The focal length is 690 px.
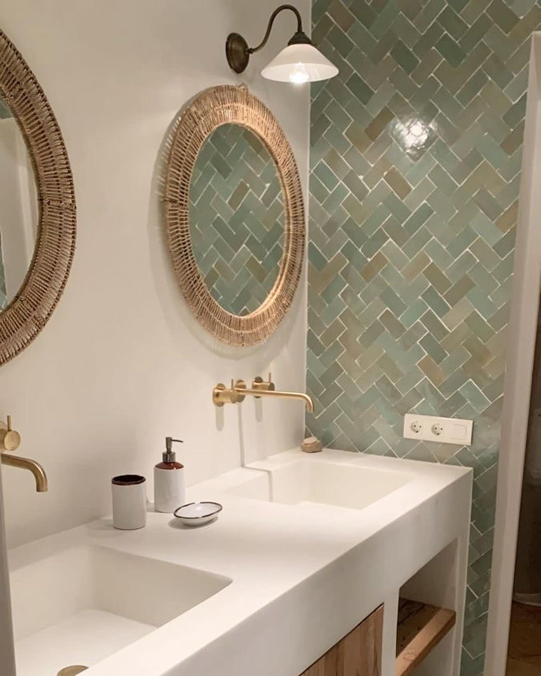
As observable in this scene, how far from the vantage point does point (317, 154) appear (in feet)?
7.77

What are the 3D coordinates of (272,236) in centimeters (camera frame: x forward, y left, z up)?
(221, -1, 32)

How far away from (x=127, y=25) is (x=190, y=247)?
0.56m

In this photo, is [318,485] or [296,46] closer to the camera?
[296,46]

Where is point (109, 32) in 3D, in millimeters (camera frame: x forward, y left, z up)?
(1587, 367, 699)

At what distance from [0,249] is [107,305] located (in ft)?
1.06

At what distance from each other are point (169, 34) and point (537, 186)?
1.21 m

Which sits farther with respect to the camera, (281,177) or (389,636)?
(281,177)

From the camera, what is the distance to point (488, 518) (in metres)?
2.18

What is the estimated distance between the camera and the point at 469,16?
6.80 feet

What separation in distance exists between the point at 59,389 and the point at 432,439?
1.23m

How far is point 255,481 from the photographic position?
2.04 m

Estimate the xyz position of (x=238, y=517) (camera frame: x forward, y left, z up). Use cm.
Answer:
(166, 8, -43)

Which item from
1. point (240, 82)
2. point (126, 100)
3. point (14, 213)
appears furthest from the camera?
point (240, 82)

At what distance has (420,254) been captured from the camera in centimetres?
221

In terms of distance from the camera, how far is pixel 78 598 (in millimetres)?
1460

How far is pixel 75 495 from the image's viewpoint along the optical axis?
157 centimetres

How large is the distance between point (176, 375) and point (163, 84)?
0.75 m

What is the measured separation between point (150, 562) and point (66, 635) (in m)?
0.21

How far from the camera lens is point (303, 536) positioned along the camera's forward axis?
60.2 inches

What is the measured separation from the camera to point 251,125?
2047 mm

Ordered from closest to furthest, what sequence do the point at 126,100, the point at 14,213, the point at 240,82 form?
the point at 14,213
the point at 126,100
the point at 240,82
